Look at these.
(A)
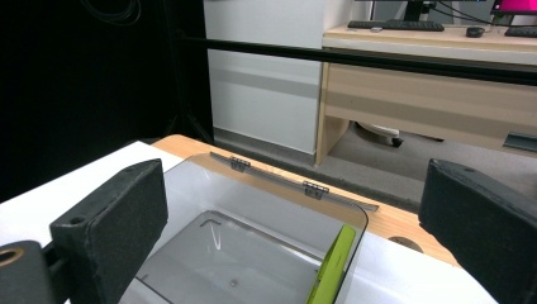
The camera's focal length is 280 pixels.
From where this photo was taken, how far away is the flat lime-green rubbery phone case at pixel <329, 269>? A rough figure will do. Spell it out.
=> Twenty-four centimetres
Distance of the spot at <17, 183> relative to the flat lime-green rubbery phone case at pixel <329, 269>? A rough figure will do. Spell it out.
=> One hundred thirty-seven centimetres
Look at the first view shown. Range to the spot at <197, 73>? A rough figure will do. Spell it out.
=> One hundred forty-seven centimetres
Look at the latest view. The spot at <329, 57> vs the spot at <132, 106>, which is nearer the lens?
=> The spot at <329, 57>
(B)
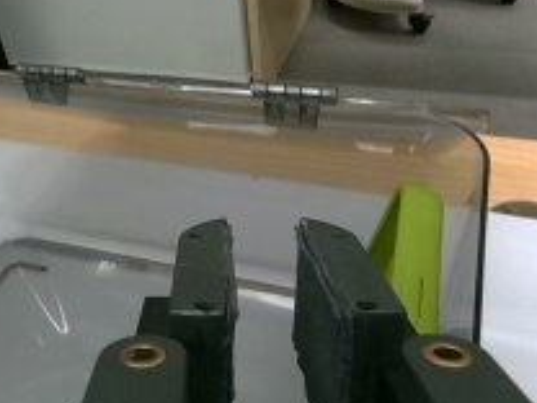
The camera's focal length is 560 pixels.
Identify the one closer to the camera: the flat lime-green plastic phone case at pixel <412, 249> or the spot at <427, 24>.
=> The flat lime-green plastic phone case at pixel <412, 249>
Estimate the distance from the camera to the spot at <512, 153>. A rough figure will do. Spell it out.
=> Thirty-six centimetres
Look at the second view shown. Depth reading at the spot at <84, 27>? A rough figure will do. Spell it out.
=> One hundred forty-nine centimetres
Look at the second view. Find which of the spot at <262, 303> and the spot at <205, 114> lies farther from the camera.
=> The spot at <262, 303>
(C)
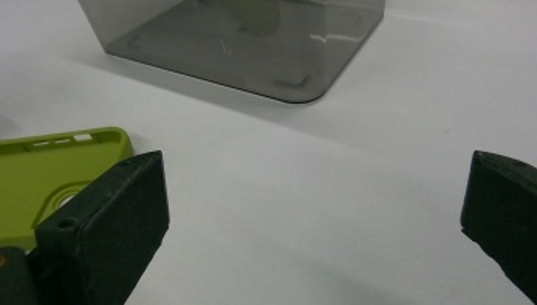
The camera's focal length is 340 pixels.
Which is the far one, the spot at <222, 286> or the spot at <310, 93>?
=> The spot at <310, 93>
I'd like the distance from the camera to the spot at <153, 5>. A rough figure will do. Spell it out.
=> Twenty-three centimetres
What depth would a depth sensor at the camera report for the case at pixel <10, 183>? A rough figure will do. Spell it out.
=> Twenty centimetres
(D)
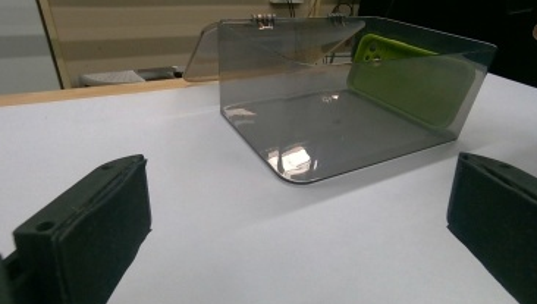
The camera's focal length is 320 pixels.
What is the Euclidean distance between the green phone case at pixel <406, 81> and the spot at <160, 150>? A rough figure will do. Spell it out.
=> Twenty-two centimetres
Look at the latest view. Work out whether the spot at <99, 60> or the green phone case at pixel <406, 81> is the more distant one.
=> The spot at <99, 60>
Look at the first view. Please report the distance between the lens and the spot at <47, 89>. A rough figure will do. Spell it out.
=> One hundred twelve centimetres
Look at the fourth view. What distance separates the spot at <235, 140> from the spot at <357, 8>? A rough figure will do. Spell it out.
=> One hundred fifty-five centimetres
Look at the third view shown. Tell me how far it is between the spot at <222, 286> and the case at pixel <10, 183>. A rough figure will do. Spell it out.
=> Fifteen centimetres
